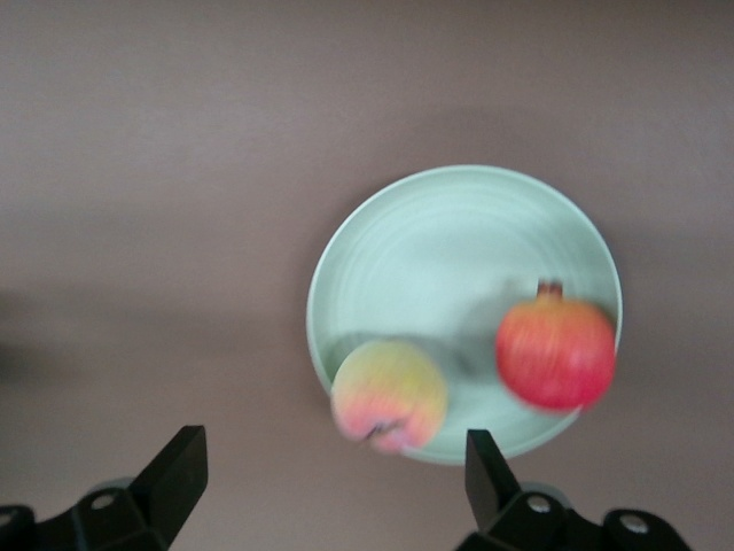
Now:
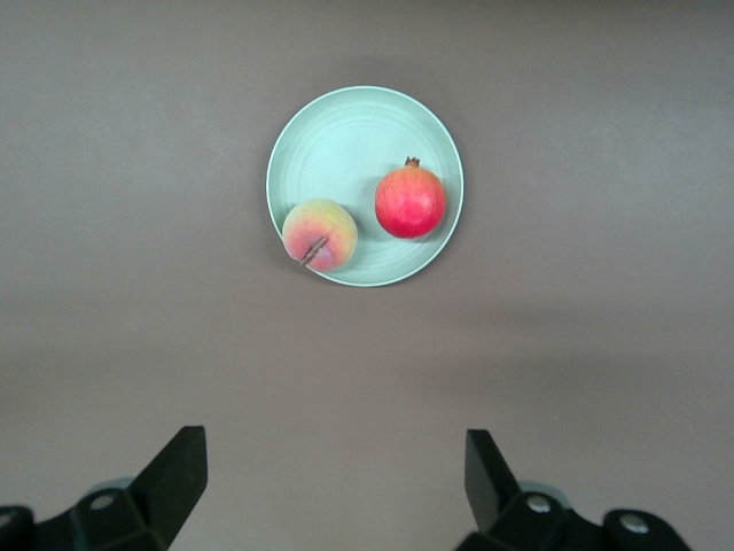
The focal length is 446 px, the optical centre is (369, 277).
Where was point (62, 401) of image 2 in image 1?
out of view
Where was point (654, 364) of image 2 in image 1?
out of view
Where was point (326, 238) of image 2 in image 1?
[403, 420]
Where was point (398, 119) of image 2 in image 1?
[521, 213]
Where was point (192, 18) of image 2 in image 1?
[200, 50]
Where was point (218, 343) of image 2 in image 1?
[241, 505]
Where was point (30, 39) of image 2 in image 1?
out of view
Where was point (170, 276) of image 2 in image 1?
[175, 415]
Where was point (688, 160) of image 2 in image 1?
out of view
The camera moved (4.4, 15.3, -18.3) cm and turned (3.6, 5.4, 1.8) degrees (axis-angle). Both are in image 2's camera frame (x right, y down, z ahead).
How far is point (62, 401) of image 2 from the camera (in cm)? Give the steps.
Match in image 1: out of view, so can't triangulate
Depth ≈ 57.1 cm
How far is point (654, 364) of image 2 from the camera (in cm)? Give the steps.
Match in image 1: out of view, so can't triangulate
Depth ≈ 56.4 cm
